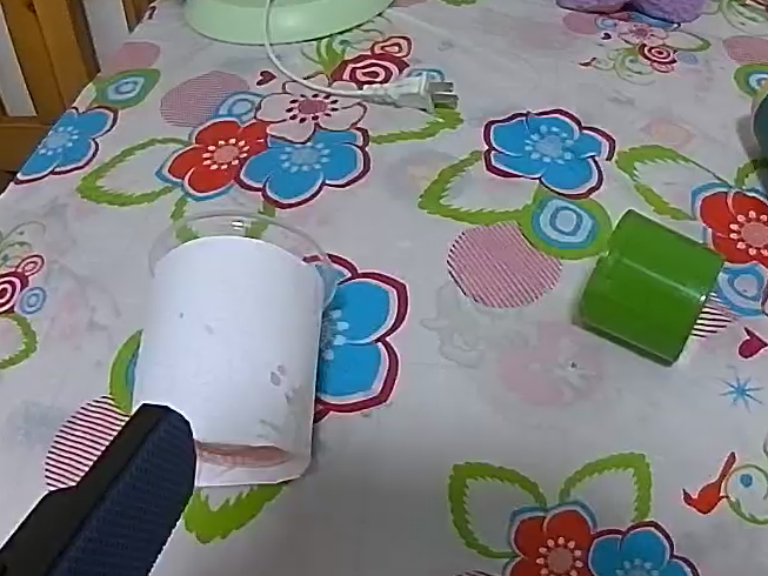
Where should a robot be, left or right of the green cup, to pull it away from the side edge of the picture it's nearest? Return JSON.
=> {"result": "left"}
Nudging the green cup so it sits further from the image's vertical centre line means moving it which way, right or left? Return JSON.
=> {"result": "right"}
